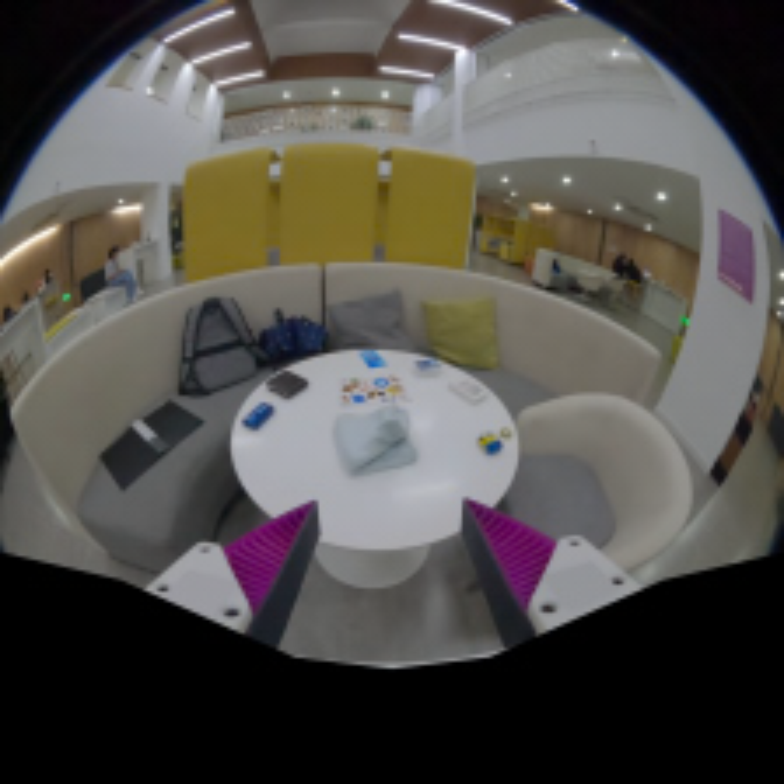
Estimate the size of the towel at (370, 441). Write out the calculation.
Real size ≈ 17.9 cm
Opposite edges: (337, 448), (409, 433)
Size in pixels = √((409 - 337)² + (448 - 433)²) = 74 px
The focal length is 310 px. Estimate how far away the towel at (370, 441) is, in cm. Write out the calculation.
Depth = focal length × real size / size in pixels = 310 × 17.9 / 74 = 75.0 cm
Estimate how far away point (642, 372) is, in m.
1.082
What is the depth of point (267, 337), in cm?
145.1
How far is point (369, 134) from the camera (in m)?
5.290
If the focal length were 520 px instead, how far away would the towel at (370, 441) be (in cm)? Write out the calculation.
Depth = focal length × real size / size in pixels = 520 × 17.9 / 74 = 125.8 cm
